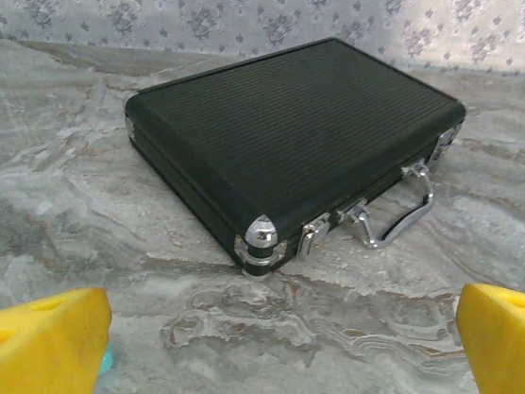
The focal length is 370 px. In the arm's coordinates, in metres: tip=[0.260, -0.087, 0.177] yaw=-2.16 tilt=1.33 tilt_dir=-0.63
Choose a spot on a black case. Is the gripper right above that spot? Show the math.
Black case: at (277, 144)
Spot straight below the gripper: below the picture
Error right in the picture ~ 0.009 m
Error up in the picture ~ 0.200 m
Picture right, in the arm's axes = (cos(yaw), sin(yaw)) = (cos(-2.16), sin(-2.16)) = (-0.556, -0.831)
Picture up, in the arm's axes = (-sin(yaw), cos(yaw)) = (0.831, -0.556)
Move = error right * picture right + error up * picture up = 0.009 * (-0.556, -0.831) + 0.200 * (0.831, -0.556) = (0.161, -0.119) m
Target = tip + move = (0.260, -0.087) + (0.161, -0.119) = (0.421, -0.206) m
Distance to move = sqrt(0.161**2 + (-0.119)**2) = 0.200 m
Lined up (within 0.02 m)? 0.200 >= 0.02, so no
